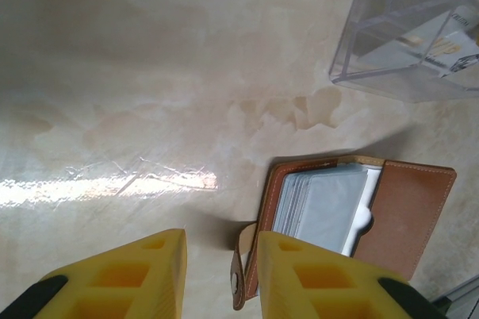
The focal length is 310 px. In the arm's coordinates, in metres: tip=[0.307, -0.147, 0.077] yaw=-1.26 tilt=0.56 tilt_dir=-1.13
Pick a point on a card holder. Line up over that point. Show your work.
Card holder: at (409, 192)
Spot straight below the gripper: (149, 161)
Error right in the picture ≈ 0.186 m
Error up in the picture ≈ -0.063 m
Picture right, in the arm's axes = (cos(yaw), sin(yaw)) = (cos(-1.26), sin(-1.26)) = (0.306, -0.952)
Picture up, in the arm's axes = (-sin(yaw), cos(yaw)) = (0.952, 0.306)
Move = error right × picture right + error up × picture up = 0.186 × (0.306, -0.952) + (-0.063) × (0.952, 0.306) = (-0.003, -0.196) m
New position = tip + move = (0.307, -0.147) + (-0.003, -0.196) = (0.304, -0.343) m
Distance to move = √((-0.003)² + (-0.196)²) = 0.196 m
Lined up before the move (within 0.02 m)? 0.196 ≥ 0.02, so no
